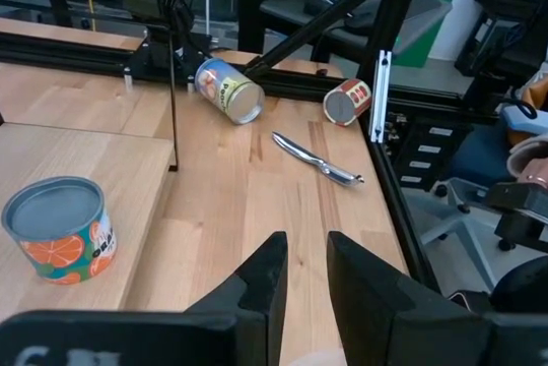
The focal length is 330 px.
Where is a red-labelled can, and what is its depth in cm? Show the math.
Pixel: (347, 100)
Endpoints: (328, 118), (366, 84)
Apparent size = √((366 - 328)² + (118 - 84)²) = 51 px
Physical size ≈ 8.3 cm
Depth = focal length × physical size / apparent size = 330 × 8.3 / 51 = 53.7 cm
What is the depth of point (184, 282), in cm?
32.1
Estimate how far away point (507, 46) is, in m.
0.55
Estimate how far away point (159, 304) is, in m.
0.30
